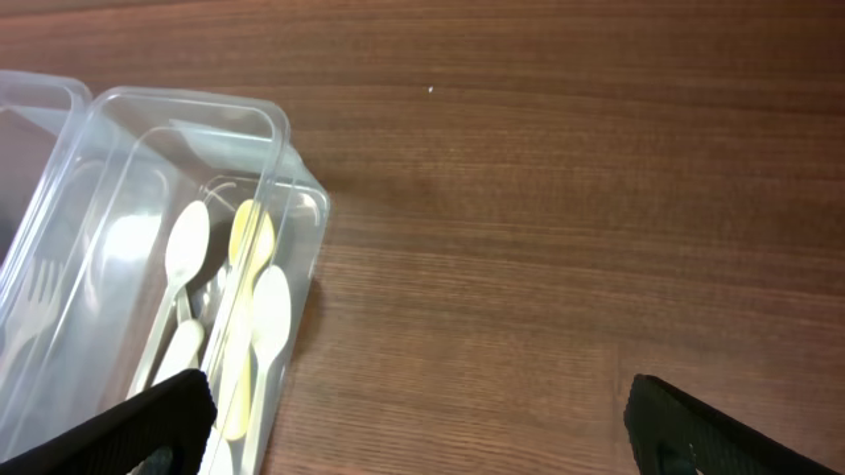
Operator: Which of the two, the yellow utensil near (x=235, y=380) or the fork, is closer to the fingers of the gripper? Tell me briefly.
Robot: the yellow utensil
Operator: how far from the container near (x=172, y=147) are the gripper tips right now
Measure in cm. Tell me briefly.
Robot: About 28 cm from the container near (x=172, y=147).
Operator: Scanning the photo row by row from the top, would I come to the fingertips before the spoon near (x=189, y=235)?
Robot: No.
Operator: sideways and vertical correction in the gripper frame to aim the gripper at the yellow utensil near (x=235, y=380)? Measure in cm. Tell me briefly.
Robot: Move 12 cm left and 13 cm down.
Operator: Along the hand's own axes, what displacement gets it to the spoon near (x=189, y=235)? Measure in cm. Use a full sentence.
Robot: Move the gripper 17 cm left, 6 cm down and 20 cm forward.
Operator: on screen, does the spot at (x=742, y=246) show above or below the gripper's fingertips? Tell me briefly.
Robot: The spot at (x=742, y=246) appears above the gripper's fingertips in the photo.
